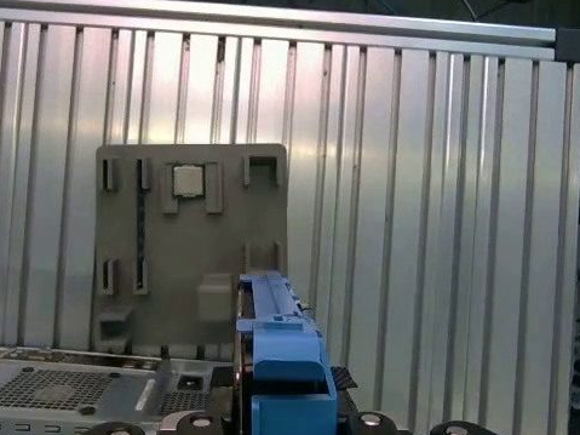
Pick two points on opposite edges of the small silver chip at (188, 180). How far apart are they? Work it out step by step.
True size ≈ 3.2 cm
Endpoints: (188, 166), (188, 196)
Size in the image = 196 - 166 = 30 px
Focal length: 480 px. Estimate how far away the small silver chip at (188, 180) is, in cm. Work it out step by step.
Distance from the camera = focal length · true size / size in the image = 480 · 3.2 / 30 = 51.2 cm
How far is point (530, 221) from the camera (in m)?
0.54
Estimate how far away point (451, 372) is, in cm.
53.4
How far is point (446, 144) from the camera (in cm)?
54.2
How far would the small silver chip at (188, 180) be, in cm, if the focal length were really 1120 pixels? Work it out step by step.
Distance from the camera = focal length · true size / size in the image = 1120 · 3.2 / 30 = 119.5 cm
